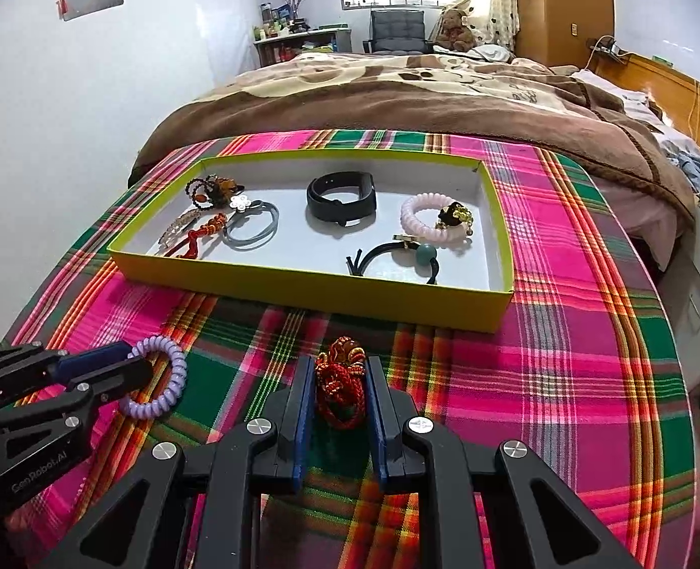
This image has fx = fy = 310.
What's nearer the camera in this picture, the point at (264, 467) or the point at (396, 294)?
point at (264, 467)
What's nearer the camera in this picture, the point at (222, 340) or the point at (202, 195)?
point at (222, 340)
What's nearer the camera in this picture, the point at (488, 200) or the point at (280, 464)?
point at (280, 464)
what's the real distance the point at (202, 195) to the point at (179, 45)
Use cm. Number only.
194.9
